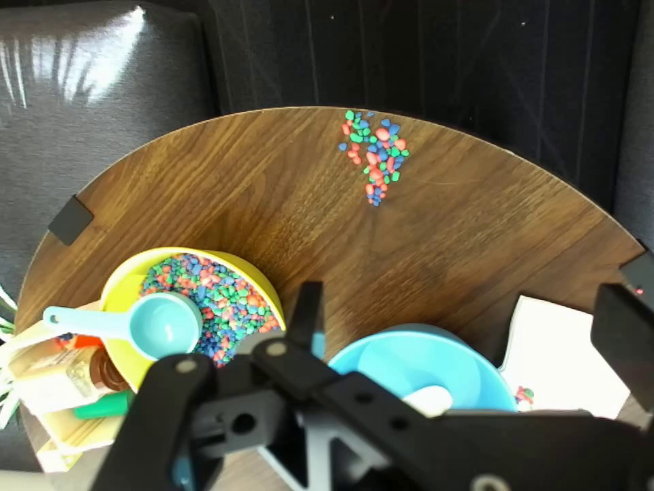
pixel of the blue bowl - <441, 358>
